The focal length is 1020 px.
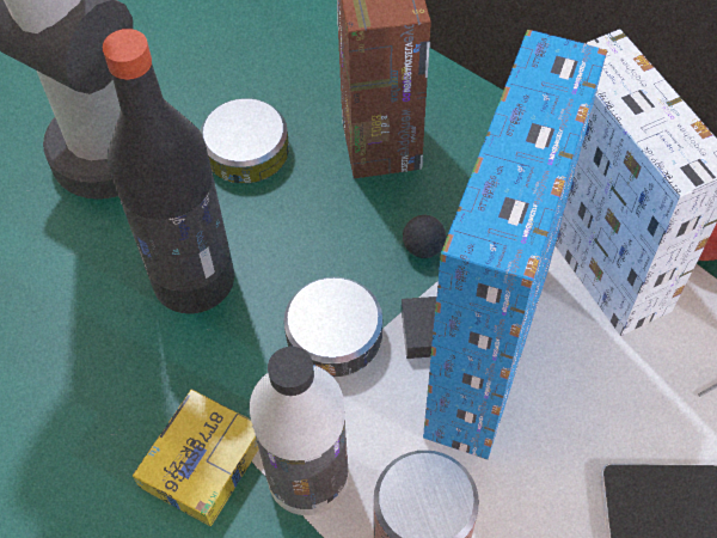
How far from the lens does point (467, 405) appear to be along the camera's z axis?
0.77 m

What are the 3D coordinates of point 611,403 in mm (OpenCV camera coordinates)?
(215, 114, 868)

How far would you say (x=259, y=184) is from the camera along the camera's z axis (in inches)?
39.26

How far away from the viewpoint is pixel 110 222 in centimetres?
97.6

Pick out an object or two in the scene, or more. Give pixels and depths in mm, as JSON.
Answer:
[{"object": "can", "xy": [424, 506], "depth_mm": 710}, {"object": "ball", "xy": [424, 236], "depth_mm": 918}, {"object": "bottle", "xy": [165, 184], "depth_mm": 762}]

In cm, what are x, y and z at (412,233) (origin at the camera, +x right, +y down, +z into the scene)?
(4.9, -3.2, 92.2)

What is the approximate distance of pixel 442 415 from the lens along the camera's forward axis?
80.1 cm

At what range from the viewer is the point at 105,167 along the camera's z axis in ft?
3.17

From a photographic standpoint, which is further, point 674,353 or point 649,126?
point 674,353

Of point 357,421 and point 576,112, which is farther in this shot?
point 357,421

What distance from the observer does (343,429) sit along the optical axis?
0.74 metres

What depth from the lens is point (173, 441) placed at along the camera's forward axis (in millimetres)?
826

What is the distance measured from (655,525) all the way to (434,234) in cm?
30.8

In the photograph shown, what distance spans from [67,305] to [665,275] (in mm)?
524

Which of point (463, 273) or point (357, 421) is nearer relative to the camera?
point (463, 273)

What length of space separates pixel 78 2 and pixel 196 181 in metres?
0.18

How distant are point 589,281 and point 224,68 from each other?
445 millimetres

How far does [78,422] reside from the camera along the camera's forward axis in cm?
86.8
